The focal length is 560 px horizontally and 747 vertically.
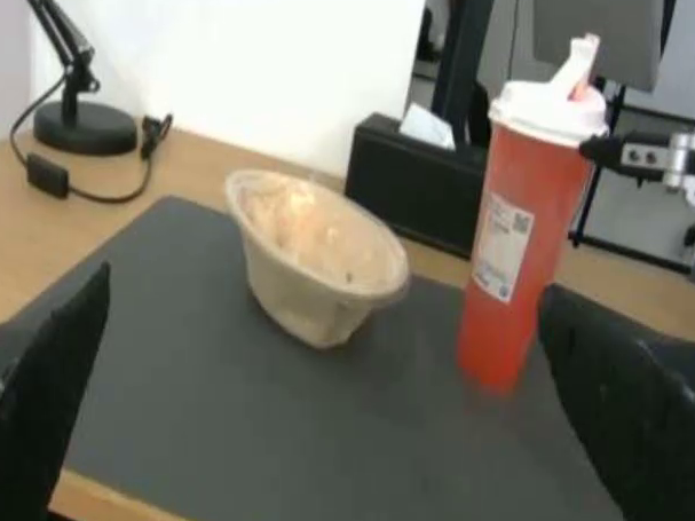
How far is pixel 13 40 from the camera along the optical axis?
1015 mm

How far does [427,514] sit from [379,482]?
0.033 m

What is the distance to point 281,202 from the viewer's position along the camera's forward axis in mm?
577

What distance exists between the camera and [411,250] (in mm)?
730

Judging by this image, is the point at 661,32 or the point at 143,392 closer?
the point at 143,392

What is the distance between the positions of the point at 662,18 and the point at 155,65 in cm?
166.5

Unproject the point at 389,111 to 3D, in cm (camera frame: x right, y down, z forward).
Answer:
(6.4, -17.7, 91.3)

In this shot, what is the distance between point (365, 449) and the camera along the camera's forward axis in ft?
1.266

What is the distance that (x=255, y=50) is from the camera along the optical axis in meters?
0.920

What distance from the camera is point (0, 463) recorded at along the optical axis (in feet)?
0.247

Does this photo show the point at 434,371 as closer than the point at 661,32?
Yes

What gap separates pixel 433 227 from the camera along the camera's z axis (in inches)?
29.60

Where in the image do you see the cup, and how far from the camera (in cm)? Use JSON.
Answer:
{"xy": [526, 244], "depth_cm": 44.5}

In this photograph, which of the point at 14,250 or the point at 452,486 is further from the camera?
the point at 14,250

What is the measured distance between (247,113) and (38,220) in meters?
0.454

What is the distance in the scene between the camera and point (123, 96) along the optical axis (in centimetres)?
96.9

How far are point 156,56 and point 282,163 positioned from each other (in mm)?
266

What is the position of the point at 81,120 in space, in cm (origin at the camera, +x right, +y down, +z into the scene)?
(-37.9, -15.0, 76.0)
